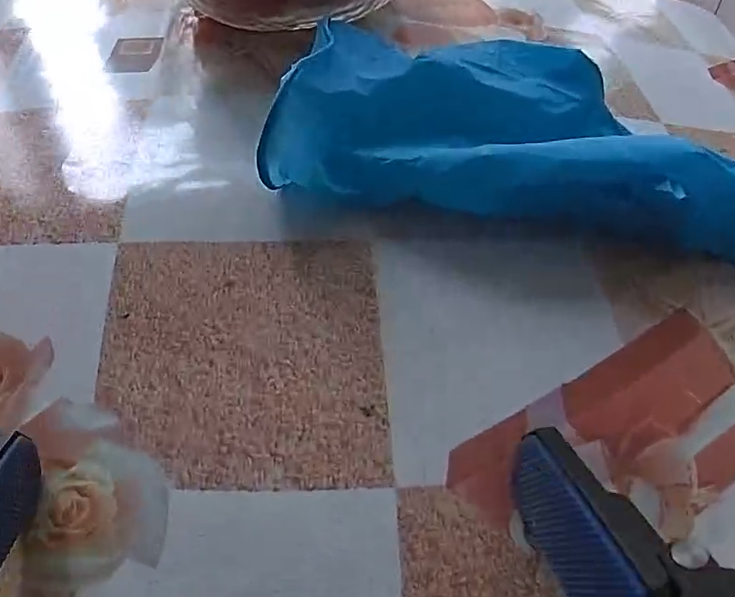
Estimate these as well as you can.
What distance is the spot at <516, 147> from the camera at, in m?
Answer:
Roughly 0.140 meters
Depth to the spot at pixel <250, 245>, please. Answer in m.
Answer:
Roughly 0.141 meters
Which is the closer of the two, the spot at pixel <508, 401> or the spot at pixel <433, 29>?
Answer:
The spot at pixel <508, 401>
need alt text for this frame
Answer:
A crumpled blue item lies on a checkered, rose-printed surface in front of two gripper fingers.
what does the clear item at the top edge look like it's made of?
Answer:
Clear glass or plastic
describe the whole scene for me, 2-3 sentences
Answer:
A thin, crumpled blue item lies across a glossy surface printed with white and brownish squares, roses and reddish shapes. Part of a clear, round-looking item shows at the top edge, and bright light reflects off the upper left. Two dark gripper fingers with blue ribbed pads reach in from the bottom corners.
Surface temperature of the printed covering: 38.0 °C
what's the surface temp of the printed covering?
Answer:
The printed covering's surface temperature is 38.0 °C.
